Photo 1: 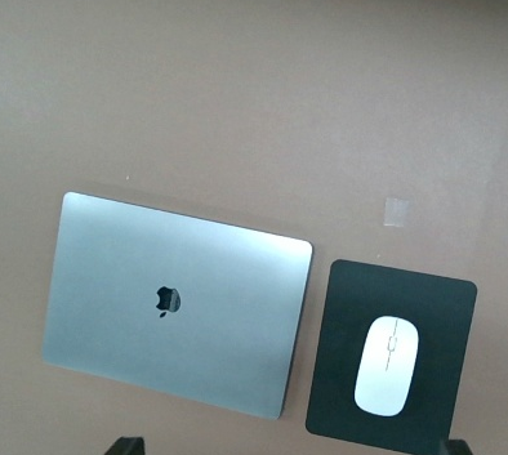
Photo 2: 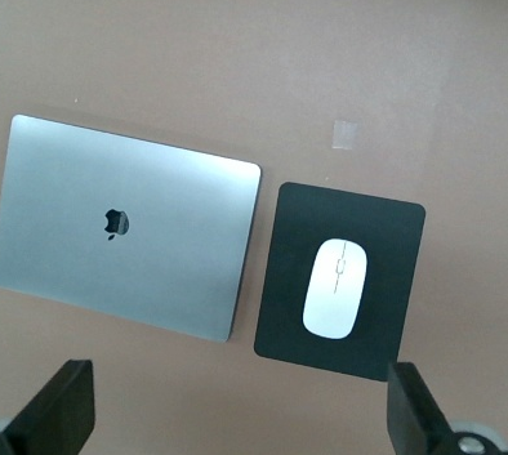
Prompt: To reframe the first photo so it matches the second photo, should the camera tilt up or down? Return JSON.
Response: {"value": "down"}

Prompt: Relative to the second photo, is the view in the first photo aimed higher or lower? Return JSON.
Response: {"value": "higher"}

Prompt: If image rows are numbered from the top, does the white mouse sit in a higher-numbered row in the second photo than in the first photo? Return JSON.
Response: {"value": "no"}

